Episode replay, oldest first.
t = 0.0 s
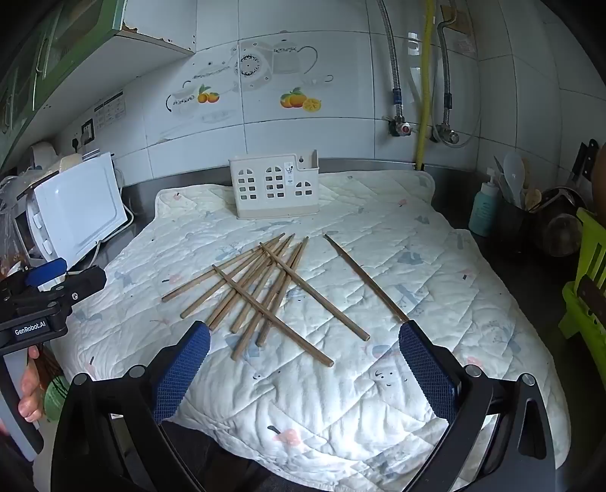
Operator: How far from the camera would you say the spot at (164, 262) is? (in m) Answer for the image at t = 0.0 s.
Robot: Roughly 0.386 meters from the viewpoint.
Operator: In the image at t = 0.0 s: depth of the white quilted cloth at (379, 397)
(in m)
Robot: 0.176 meters.
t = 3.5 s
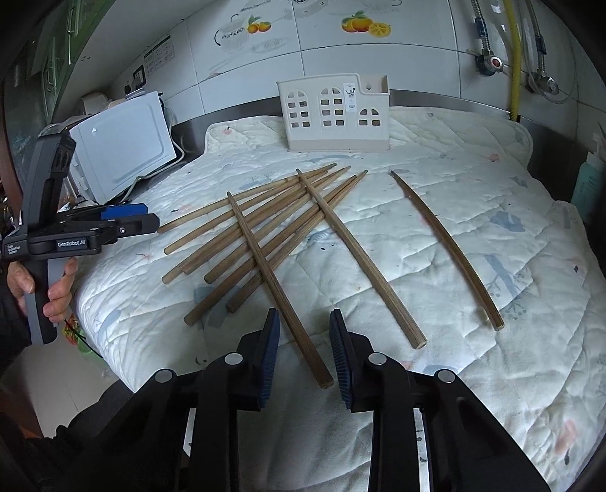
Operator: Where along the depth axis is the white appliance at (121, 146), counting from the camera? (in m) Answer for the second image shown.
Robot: It's 0.429 meters away.
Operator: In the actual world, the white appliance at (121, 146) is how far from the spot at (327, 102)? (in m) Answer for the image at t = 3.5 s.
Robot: roughly 0.534 meters
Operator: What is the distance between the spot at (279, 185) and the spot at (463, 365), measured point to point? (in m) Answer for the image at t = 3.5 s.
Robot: Somewhere around 0.265 meters.
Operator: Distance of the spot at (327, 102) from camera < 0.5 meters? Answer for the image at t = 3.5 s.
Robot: Yes.
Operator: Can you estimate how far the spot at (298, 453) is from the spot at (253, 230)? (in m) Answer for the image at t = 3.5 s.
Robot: 0.182 meters
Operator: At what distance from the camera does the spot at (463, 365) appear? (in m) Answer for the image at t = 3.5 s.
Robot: Close to 0.090 meters.
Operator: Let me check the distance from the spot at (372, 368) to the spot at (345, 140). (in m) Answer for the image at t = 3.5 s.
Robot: I get 0.381 meters.
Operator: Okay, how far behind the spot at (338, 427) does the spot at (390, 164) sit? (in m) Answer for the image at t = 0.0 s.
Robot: Looks like 0.370 meters.
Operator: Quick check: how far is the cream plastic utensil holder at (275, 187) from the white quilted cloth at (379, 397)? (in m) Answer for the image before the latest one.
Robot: The distance is about 0.436 meters.
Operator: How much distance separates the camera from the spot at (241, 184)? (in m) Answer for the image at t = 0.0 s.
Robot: Maybe 0.483 meters.
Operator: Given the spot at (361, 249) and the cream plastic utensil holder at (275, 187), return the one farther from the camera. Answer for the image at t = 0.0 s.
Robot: Farther: the cream plastic utensil holder at (275, 187)
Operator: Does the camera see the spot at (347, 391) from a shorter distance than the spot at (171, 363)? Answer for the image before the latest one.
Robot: No.
